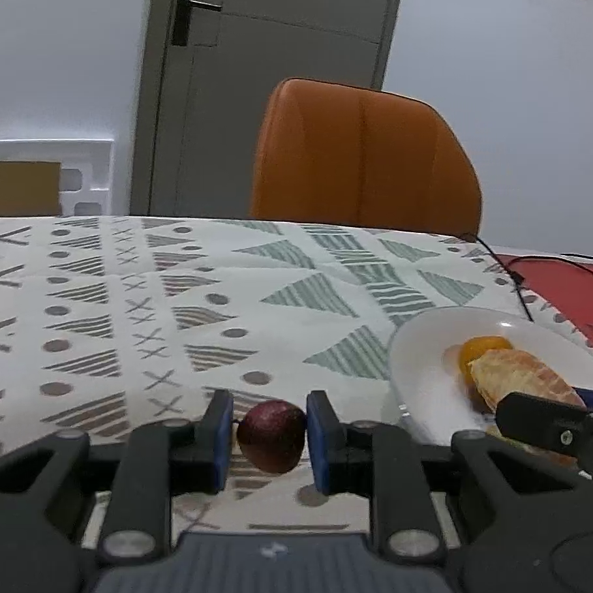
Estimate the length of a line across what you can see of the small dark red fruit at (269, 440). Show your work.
True size ≈ 2.1 cm
Opposite edges: (263, 472), (278, 399)
Size in pixels = √((278 - 263)² + (472 - 399)²) = 75 px
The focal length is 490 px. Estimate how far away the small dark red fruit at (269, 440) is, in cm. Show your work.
Distance = focal length × true size / size in pixels = 490 × 2.1 / 75 = 13.7 cm
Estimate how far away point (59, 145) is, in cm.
148.3
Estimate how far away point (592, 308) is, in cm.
52.4
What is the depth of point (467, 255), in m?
0.57
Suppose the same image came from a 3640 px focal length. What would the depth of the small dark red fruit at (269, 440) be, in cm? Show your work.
Distance = focal length × true size / size in pixels = 3640 × 2.1 / 75 = 101.9 cm
